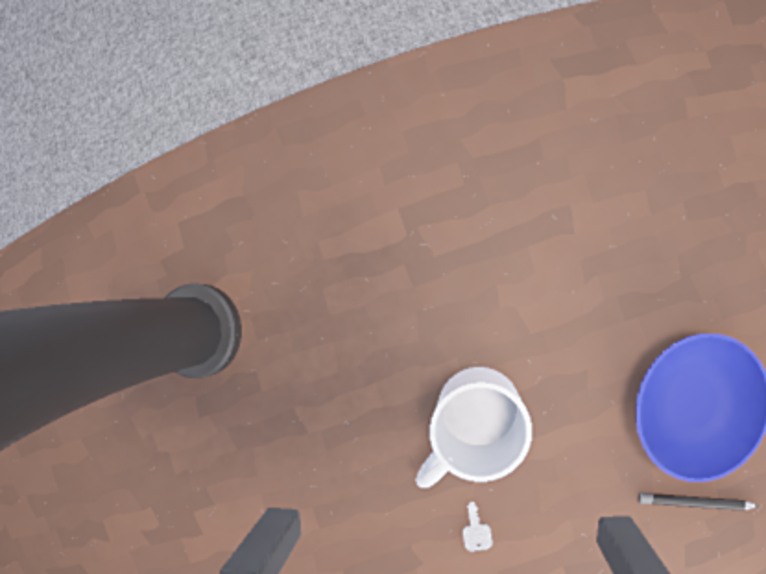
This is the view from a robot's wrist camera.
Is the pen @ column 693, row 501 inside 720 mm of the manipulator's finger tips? yes
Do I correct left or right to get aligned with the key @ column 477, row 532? right
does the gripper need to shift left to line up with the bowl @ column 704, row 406 no
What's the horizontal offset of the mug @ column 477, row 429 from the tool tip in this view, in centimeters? right: 2.2 cm
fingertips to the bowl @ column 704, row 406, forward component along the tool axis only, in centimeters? approx. 35.1 cm
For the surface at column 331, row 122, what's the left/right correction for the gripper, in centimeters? left: 11.4 cm
